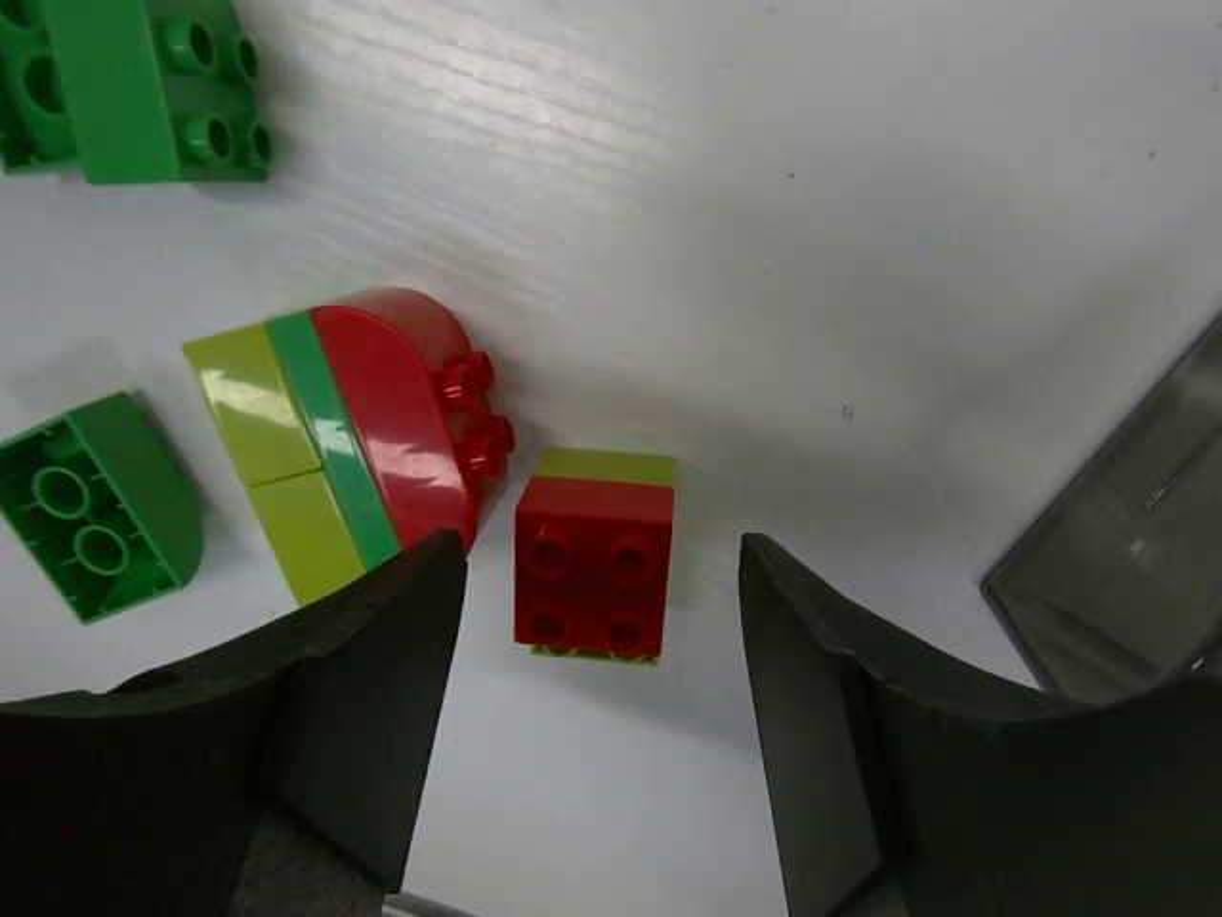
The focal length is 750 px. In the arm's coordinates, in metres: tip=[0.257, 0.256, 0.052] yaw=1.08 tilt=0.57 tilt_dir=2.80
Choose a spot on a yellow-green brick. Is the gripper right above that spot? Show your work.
Yellow-green brick: pixel (608, 467)
Going straight down, the gripper lands at: (598, 549)
Gap right in the image: about -0.001 m
Gap up in the image: about 0.008 m
Image right, in the arm's axes = (cos(yaw), sin(yaw)) = (cos(1.08), sin(1.08)) = (0.471, 0.882)
Image up, in the arm's axes = (-sin(yaw), cos(yaw)) = (-0.882, 0.471)
Move = gap right * image right + gap up * image up = -0.001 * (0.471, 0.882) + 0.008 * (-0.882, 0.471) = (-0.008, 0.003) m
Goal = tip + move = (0.257, 0.256) + (-0.008, 0.003) = (0.249, 0.259) m
Distance to move = sqrt((-0.008)^2 + 0.003^2) = 0.009 m
Lined up (within 0.02 m)? 0.009 < 0.02, so yes
